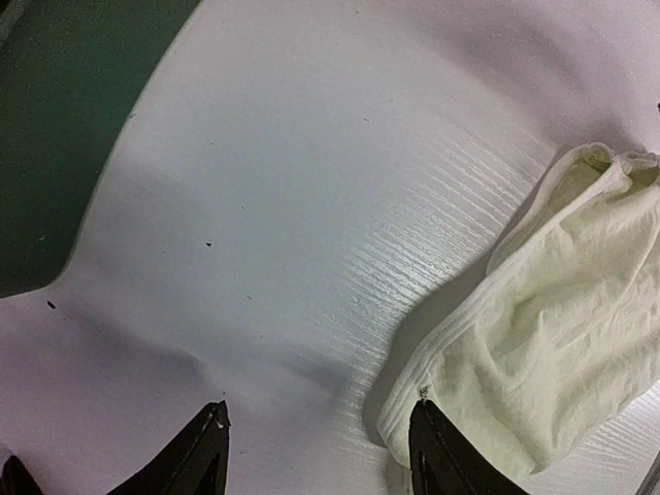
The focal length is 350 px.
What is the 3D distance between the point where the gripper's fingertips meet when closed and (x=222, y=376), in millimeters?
49

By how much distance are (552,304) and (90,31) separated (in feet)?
0.632

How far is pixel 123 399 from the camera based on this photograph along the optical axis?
0.119 meters

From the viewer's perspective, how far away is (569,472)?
138 mm

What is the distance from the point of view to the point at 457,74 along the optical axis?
14.0 centimetres

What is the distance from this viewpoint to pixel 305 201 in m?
0.130

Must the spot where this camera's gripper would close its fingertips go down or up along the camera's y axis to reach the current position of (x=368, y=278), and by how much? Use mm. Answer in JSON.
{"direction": "up", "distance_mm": 39}

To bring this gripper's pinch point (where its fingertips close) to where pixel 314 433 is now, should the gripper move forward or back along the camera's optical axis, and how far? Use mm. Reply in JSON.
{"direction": "forward", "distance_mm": 33}

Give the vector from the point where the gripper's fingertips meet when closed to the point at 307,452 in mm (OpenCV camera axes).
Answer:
(-5, 33, 33)

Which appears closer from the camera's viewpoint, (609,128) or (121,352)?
(121,352)

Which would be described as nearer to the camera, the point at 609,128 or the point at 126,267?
the point at 126,267

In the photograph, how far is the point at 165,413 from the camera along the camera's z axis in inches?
4.76

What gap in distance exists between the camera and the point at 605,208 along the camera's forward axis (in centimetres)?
13.4

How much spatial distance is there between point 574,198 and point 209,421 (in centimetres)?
17.1

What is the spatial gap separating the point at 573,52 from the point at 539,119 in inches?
2.67

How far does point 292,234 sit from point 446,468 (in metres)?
0.093

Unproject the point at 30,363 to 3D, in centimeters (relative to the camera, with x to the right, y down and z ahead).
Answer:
(-13.2, 5.6, 11.5)

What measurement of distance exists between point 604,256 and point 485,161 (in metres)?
0.080

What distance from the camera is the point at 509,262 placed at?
130 millimetres

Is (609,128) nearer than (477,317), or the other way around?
(477,317)

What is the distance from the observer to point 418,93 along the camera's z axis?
13.7 centimetres

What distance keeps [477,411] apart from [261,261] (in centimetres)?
10.4

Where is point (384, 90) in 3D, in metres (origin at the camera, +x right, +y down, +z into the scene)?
(0.027, -0.063, 0.136)

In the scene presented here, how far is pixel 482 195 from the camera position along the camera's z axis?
138mm

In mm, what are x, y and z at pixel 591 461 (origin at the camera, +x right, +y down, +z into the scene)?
(165, 134, 139)
